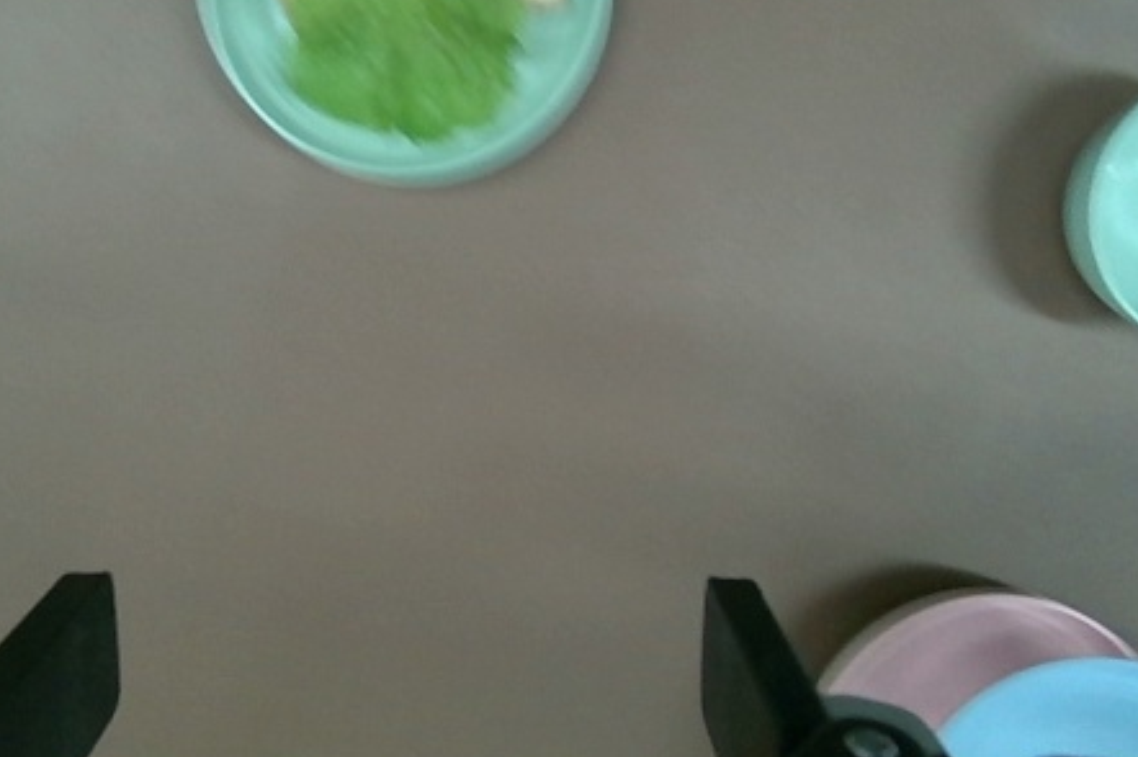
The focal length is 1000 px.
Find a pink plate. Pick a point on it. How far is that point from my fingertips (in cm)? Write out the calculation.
Where the fingertips would meet: at (408, 638), depth ≈ 16.4 cm
Pink plate: at (930, 655), depth ≈ 51.0 cm
Forward = object depth - fingertip depth = 51.0 - 16.4 = 34.6 cm
Right of the fingertips ≈ 24.7 cm
Down from the fingertips ≈ 14.1 cm
Straight-line distance = √(forward² + right² + down²) = √(34.6² + 24.7² + 14.1²) = 44.8 cm
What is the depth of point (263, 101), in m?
0.49
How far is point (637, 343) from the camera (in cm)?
52.3
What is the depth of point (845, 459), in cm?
53.0
